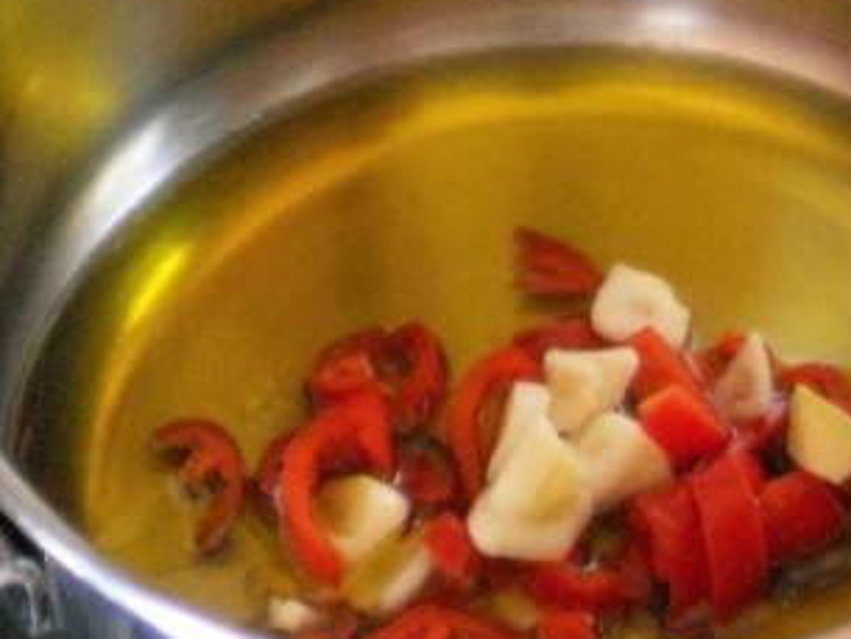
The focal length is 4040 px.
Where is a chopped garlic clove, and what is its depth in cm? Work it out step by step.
Pixel: (534, 500)
Endpoints: (503, 556), (562, 442)
Size in the image = sqrt((562 - 503)**2 + (556 - 442)**2) = 128 px
True size ~ 1.7 cm
Depth = focal length * true size / size in the image = 4040 * 1.7 / 128 = 53.7 cm
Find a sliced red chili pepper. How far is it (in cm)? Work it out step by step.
Pixel: (316, 461)
Endpoints: (297, 559), (361, 394)
Size in the image = sqrt((361 - 297)**2 + (559 - 394)**2) = 177 px
True size ~ 2.4 cm
Depth = focal length * true size / size in the image = 4040 * 2.4 / 177 = 54.8 cm
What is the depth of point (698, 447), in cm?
53.7
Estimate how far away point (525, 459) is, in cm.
53.3
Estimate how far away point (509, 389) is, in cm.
55.6
